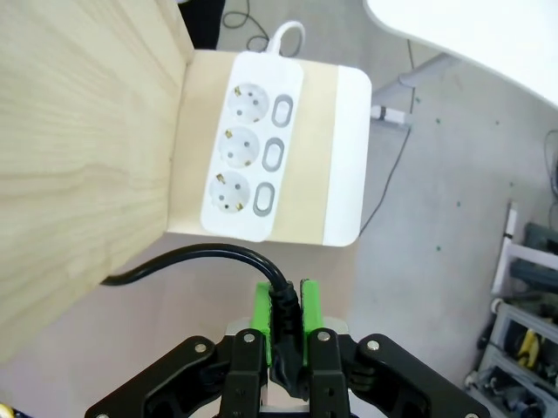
Side to side, the width of the white three-socket power strip is about 0.069 m.
Relative to the camera, the white three-socket power strip sits at a depth of 0.288 m.
